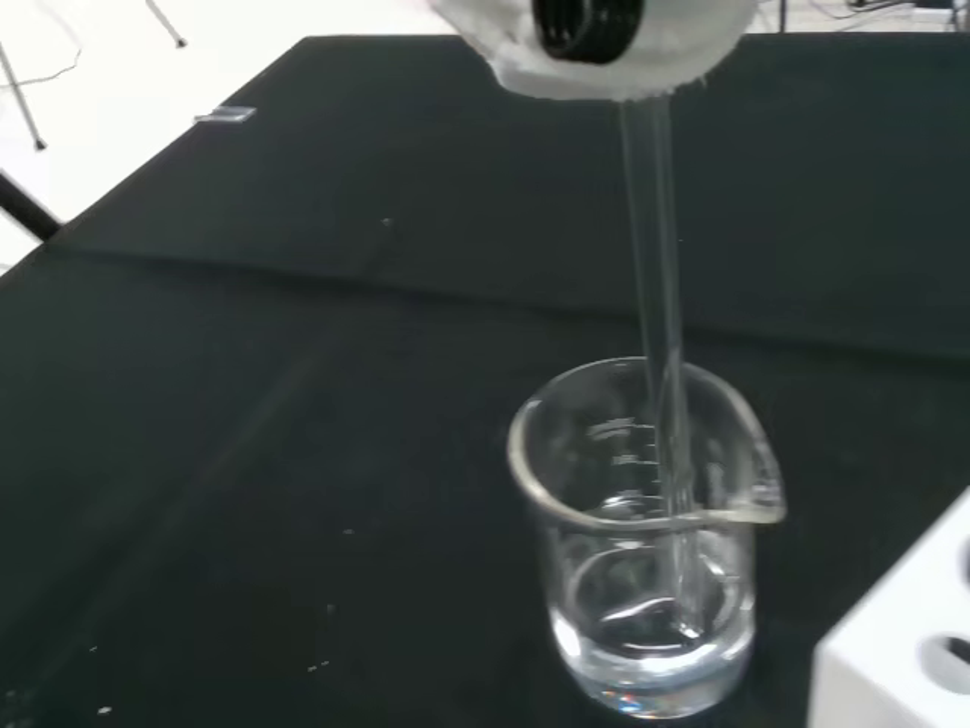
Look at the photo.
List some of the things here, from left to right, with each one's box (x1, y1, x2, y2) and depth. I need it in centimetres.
- clear glass beaker: [509, 358, 784, 719]; 29.3 cm
- white rack with holes: [809, 490, 970, 728]; 20.9 cm

